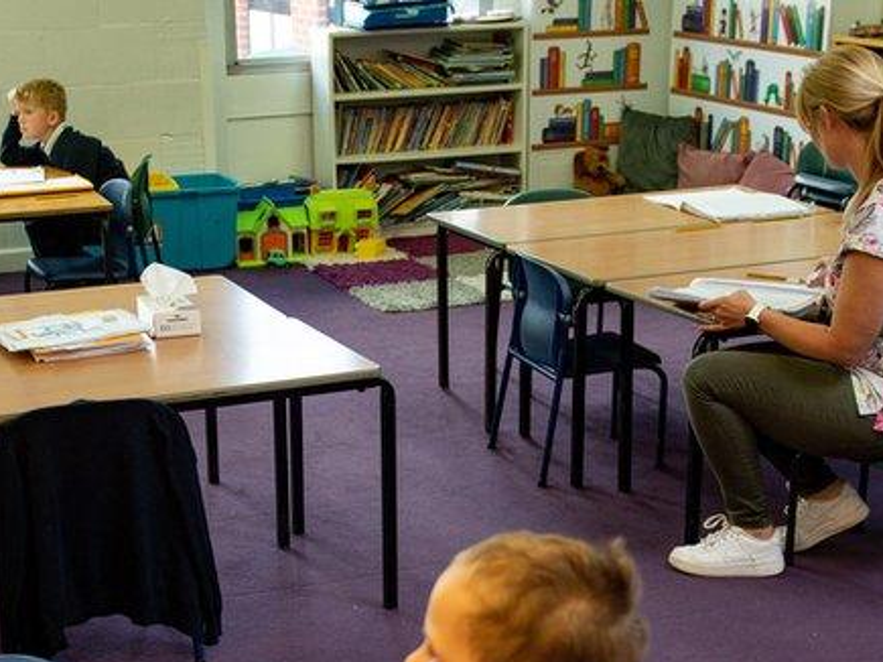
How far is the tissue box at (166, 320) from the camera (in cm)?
424.2
